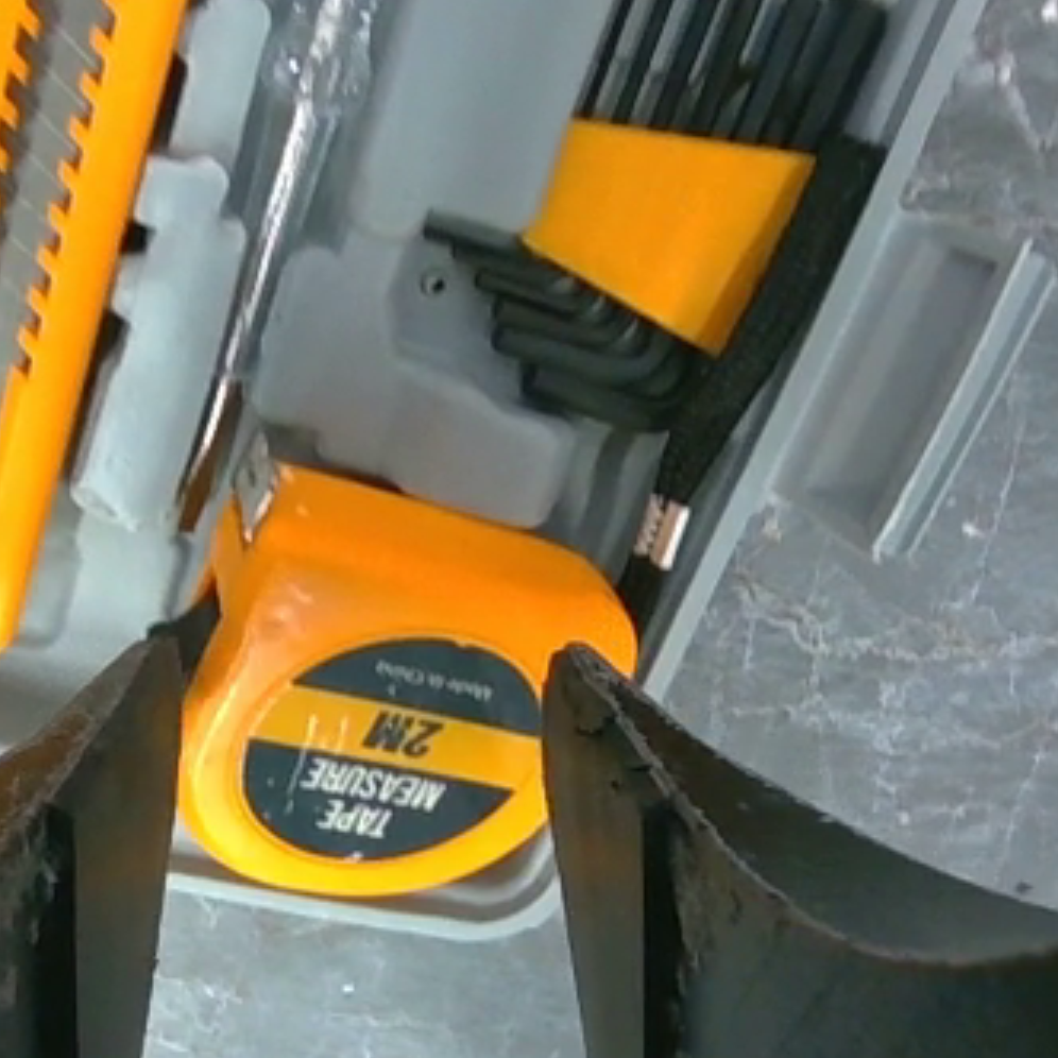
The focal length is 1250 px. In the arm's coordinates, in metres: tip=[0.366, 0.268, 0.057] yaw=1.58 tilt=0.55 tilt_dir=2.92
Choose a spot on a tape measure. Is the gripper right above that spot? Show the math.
Tape measure: pixel (393, 629)
Going straight down, the gripper lands at: (351, 645)
Offset right in the picture ≈ 0.006 m
Offset up in the picture ≈ 0.002 m
Picture right, in the arm's axes = (cos(yaw), sin(yaw)) = (cos(1.58), sin(1.58)) = (-0.009, 1.000)
Picture up, in the arm's axes = (-sin(yaw), cos(yaw)) = (-1.000, -0.009)
Move = offset right * picture right + offset up * picture up = 0.006 * (-0.009, 1.000) + 0.002 * (-1.000, -0.009) = (-0.002, 0.006) m
Target = tip + move = (0.366, 0.268) + (-0.002, 0.006) = (0.364, 0.274) m
Length of the move = sqrt((-0.002)^2 + 0.006^2) = 0.006 m
Lined up (within 0.02 m)? 0.006 < 0.02, so yes
